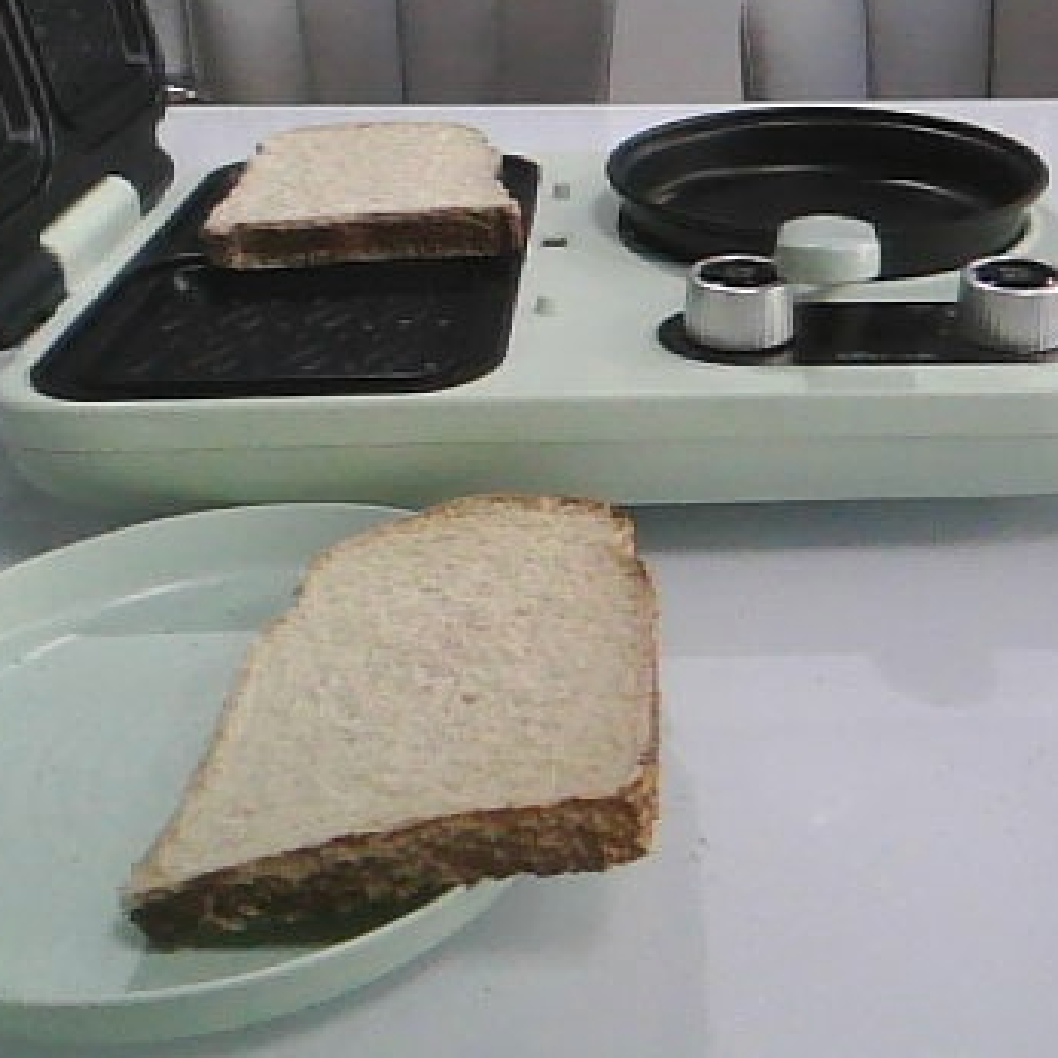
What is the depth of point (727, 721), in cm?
38.7
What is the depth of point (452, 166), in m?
0.590
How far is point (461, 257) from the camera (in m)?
0.529
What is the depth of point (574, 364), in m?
0.449
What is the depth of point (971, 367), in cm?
44.7
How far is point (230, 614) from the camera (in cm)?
42.1
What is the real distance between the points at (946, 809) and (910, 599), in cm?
9.2
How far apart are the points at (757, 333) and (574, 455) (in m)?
0.066
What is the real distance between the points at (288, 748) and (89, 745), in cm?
6.5
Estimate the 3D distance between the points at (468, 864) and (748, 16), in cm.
112.1
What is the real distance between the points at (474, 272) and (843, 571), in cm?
17.3
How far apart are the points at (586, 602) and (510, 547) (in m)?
0.039
